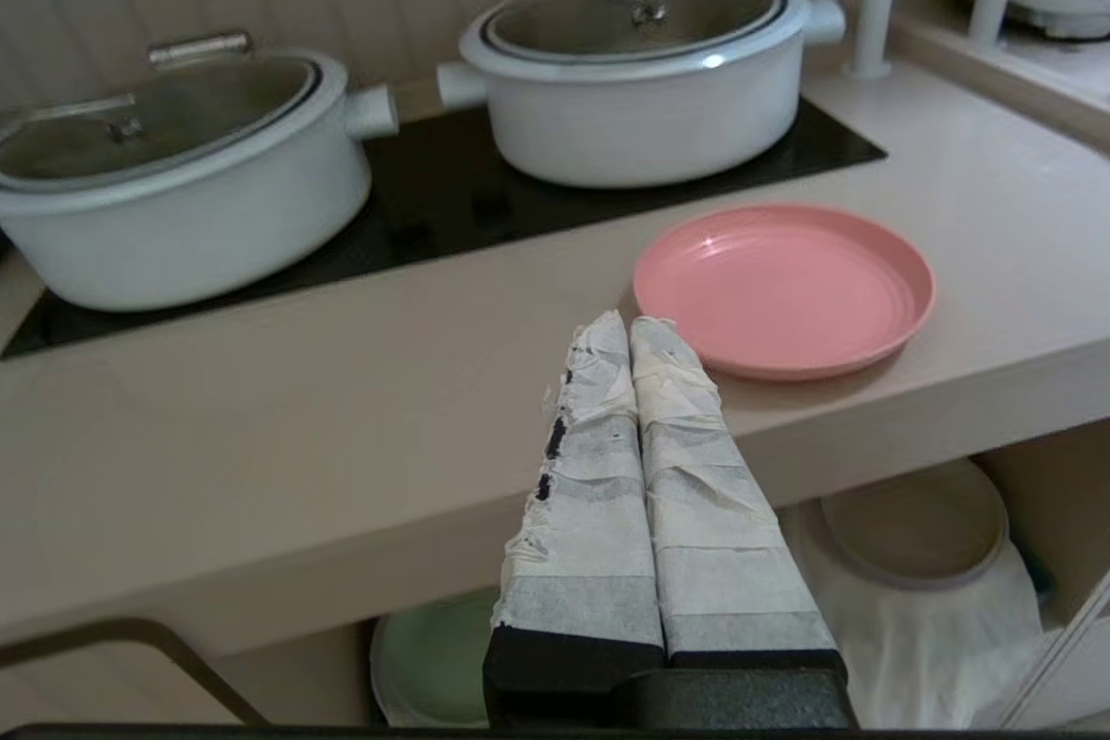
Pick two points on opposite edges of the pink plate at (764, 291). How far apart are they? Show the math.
Physical span ~ 19.6 cm
Endpoints: (635, 291), (934, 291)
Span in the image = 934 - 635 = 299 px
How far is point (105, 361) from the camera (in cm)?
53.4
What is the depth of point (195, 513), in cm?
40.6
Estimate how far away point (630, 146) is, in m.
0.592
